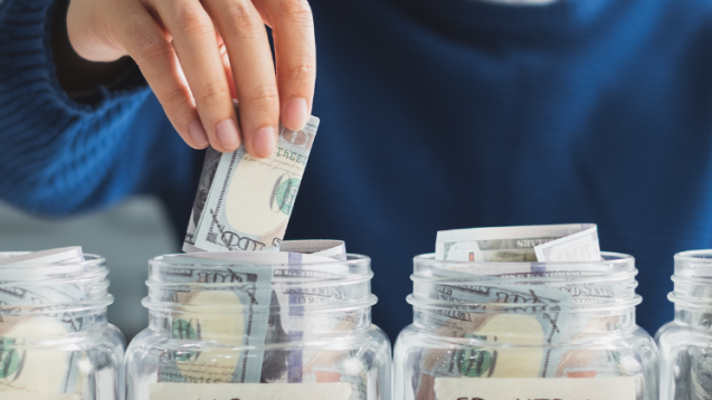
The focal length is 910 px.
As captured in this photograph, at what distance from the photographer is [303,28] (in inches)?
22.3

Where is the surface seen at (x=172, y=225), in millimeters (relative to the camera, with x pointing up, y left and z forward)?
(-40, 291, 1460)

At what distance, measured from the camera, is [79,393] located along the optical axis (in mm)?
489

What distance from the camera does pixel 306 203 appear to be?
4.14ft

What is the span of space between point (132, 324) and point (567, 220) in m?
1.65

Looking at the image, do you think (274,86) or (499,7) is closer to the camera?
(274,86)

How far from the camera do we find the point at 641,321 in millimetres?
1255

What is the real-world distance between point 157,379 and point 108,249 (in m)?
2.31

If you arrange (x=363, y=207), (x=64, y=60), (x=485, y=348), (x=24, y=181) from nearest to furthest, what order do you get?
(x=485, y=348) → (x=64, y=60) → (x=24, y=181) → (x=363, y=207)

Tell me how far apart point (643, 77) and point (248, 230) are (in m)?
0.97

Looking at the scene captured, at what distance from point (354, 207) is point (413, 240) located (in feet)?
0.31

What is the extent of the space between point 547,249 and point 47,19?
464 millimetres

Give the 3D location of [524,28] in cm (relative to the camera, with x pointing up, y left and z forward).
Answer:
(25, -25, 132)

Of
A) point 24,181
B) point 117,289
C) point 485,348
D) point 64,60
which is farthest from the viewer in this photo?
point 117,289

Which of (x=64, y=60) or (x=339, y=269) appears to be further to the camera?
(x=64, y=60)

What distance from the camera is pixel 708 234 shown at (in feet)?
4.32

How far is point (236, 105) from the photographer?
1.88ft

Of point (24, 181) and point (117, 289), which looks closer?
point (24, 181)

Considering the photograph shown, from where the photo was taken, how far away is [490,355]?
48 centimetres

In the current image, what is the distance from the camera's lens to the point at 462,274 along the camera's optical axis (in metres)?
0.49

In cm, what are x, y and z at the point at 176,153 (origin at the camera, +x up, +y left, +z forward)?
(6, 25, 125)

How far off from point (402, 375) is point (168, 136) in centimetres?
78

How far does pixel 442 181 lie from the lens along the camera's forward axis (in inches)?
50.5
